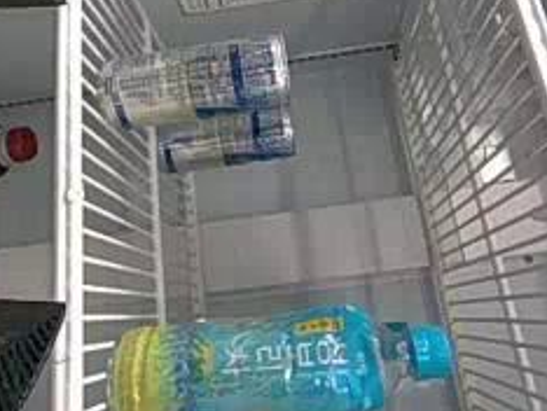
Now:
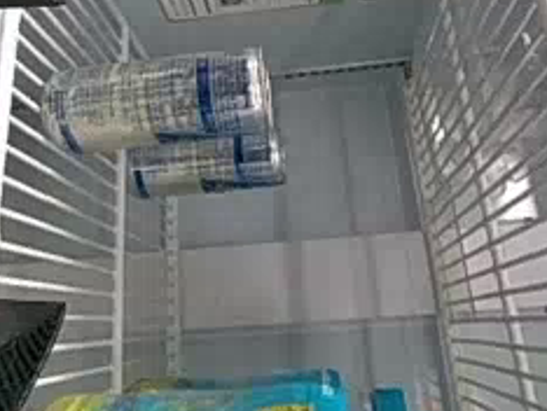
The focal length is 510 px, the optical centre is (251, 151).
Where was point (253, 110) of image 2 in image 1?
[278, 87]
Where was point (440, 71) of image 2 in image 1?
[427, 51]
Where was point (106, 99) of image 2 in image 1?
[154, 81]
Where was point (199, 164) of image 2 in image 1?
[221, 139]
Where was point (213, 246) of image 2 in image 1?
[228, 218]
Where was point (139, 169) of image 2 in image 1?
[167, 146]
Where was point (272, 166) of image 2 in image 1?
[285, 139]
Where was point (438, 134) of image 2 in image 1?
[426, 107]
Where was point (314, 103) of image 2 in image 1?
[312, 86]
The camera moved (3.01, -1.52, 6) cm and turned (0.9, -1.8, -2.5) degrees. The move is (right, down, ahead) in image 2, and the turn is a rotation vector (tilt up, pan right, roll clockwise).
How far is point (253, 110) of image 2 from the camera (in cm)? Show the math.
Same point in image 1: (278, 87)
Lens distortion: small
Corrected for the turn = (278, 87) rotated by (-0.9, 1.8, 2.5) degrees = (297, 97)
Disparity in x = 297 − 253 = 44 px
Pixels from centre = 297 − 251 = 46 px
Depth = (focal length × move right − pixels from centre × move ahead) / disparity = (510 × 3.01 − 46 × 6) / 44 = (1535.1 − 276) / 44 = 1259.1 / 44 = 28.6 cm
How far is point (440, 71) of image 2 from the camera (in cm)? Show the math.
Same point in image 1: (427, 51)
Lens distortion: small
Corrected for the turn = (427, 51) rotated by (-0.9, 1.8, 2.5) degrees = (449, 66)
Disparity in x = 449 − 440 = 9 px, too small to triangulate
Depth ≈ 44.6 cm
